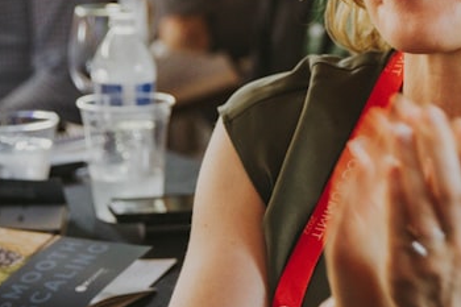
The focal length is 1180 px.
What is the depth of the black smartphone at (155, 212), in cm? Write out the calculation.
Edge pixels: (108, 209), (193, 207)
Real span across the line of sight ≈ 10.8 cm
Span in the image = sqrt((193 - 108)^2 + (209 - 207)^2) = 85 px
Depth = focal length * real span / span in the image = 1180 * 10.8 / 85 = 149.9 cm
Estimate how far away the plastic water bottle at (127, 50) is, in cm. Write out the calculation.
Edge pixels: (121, 7), (121, 105)
Real span across the line of sight ≈ 15.3 cm
Span in the image = 105 - 7 = 98 px
Depth = focal length * real span / span in the image = 1180 * 15.3 / 98 = 184.2 cm
